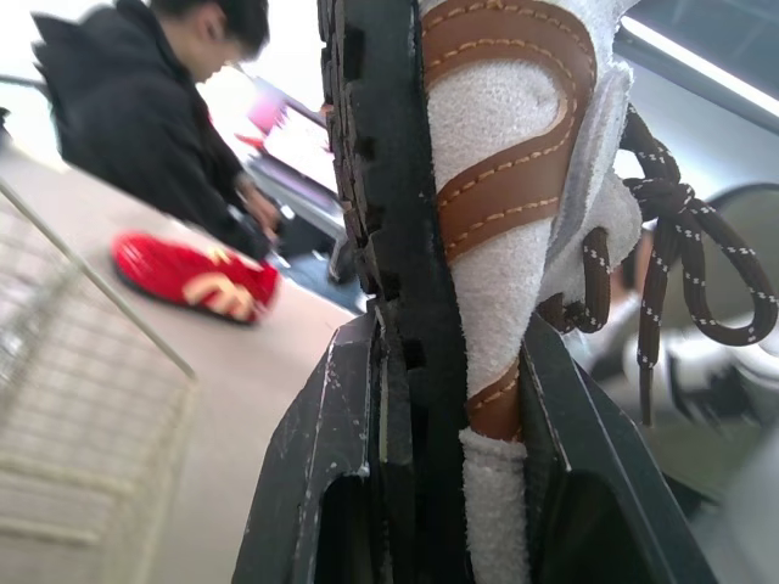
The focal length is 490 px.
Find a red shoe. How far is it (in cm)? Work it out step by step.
Pixel: (214, 282)
Edge pixels: (112, 251), (275, 299)
Size in the image = sqrt((275 - 112)^2 + (299 - 251)^2) = 170 px
Real size ≈ 15.6 cm
Depth = focal length * real size / size in the image = 490 * 15.6 / 170 = 45.0 cm
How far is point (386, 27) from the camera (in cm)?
6.2
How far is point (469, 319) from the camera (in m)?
0.065
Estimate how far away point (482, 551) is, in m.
0.064
